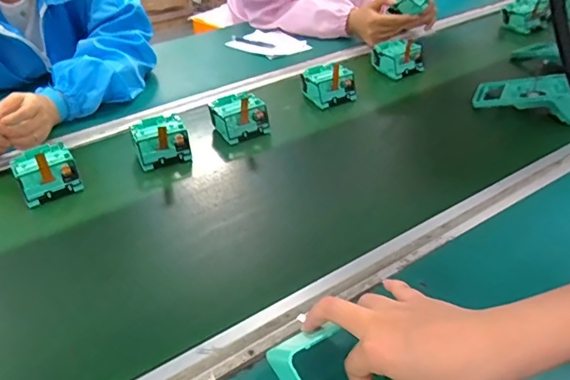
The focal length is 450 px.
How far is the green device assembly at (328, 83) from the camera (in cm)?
76.0
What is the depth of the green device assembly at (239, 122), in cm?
69.8
